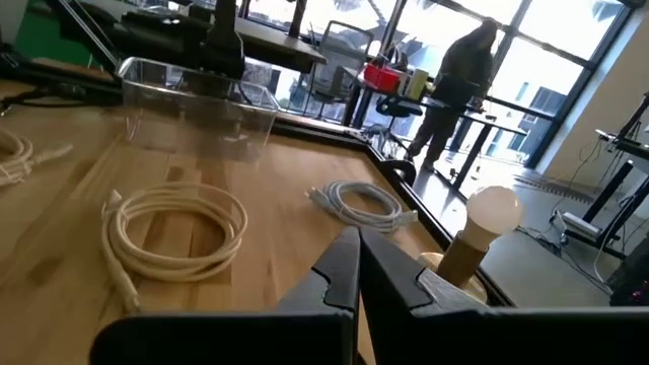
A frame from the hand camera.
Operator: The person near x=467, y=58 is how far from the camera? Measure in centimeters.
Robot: 278.7 centimeters
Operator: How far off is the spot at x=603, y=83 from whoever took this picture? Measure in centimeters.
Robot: 424.4 centimeters
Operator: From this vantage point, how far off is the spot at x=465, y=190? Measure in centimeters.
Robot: 332.4 centimeters
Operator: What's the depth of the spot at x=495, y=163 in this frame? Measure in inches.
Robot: 183.5 inches
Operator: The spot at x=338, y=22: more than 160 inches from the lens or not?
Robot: no
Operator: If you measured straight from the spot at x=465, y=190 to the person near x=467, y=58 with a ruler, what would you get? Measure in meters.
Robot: 1.272 meters
